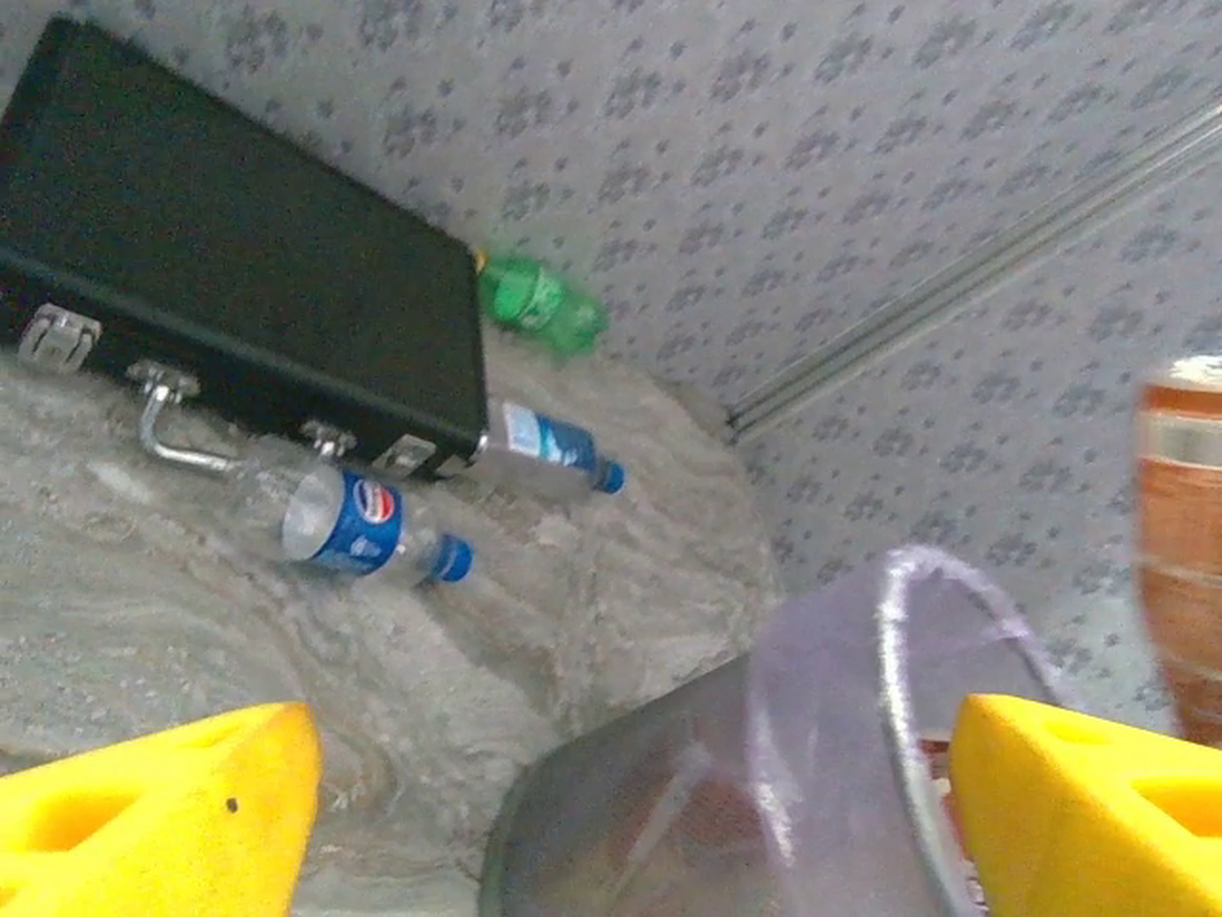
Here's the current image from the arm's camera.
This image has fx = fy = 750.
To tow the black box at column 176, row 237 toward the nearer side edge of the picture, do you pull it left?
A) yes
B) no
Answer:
A
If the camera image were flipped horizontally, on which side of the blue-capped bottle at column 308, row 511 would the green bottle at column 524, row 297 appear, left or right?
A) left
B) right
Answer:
A
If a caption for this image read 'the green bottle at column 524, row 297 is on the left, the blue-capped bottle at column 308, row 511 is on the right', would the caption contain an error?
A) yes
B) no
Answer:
A
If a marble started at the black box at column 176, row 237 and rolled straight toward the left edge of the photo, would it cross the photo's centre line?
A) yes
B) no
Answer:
B
